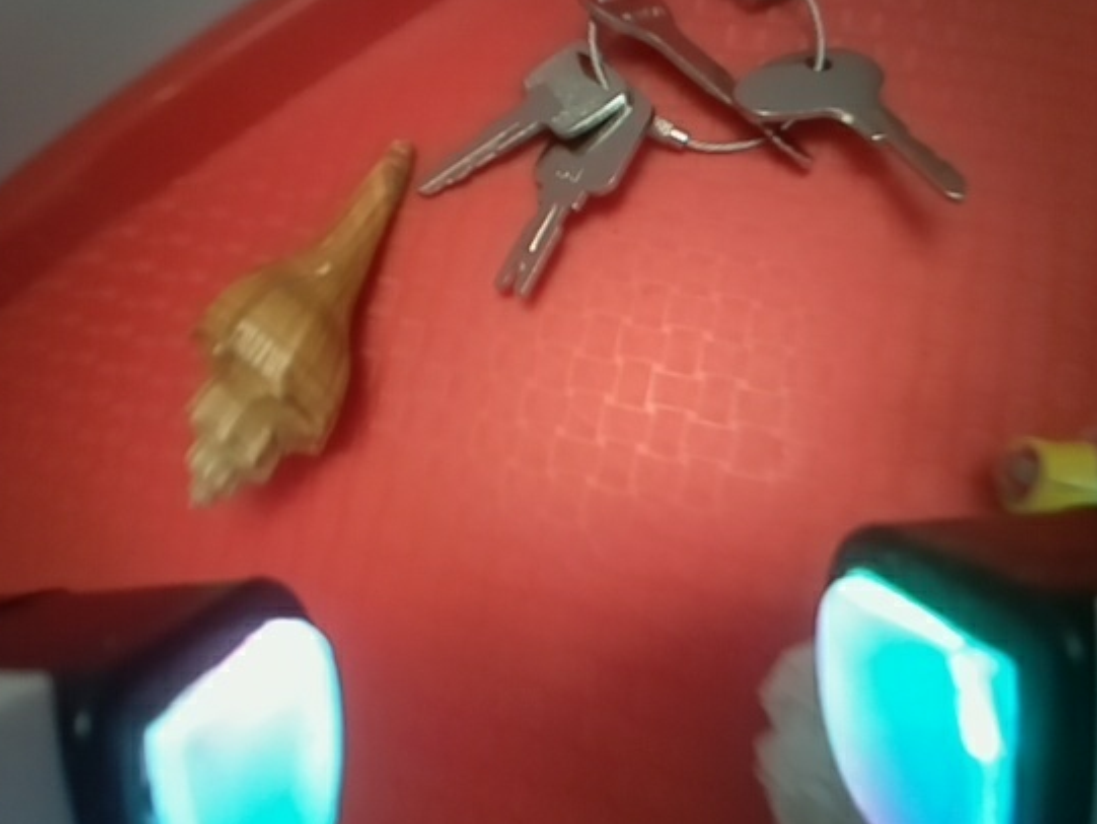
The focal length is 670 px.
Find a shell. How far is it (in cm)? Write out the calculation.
Position in the image: (284, 350)
Edge pixels: (215, 298), (350, 339)
Apparent size = sqrt((350 - 215)^2 + (339 - 298)^2) = 141 px
True size ≈ 2.5 cm
Depth = focal length * true size / apparent size = 670 * 2.5 / 141 = 11.9 cm
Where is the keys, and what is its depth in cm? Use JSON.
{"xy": [668, 35], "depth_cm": 14.2}
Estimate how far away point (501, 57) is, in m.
0.153
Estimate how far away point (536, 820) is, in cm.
12.2
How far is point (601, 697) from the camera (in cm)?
12.4
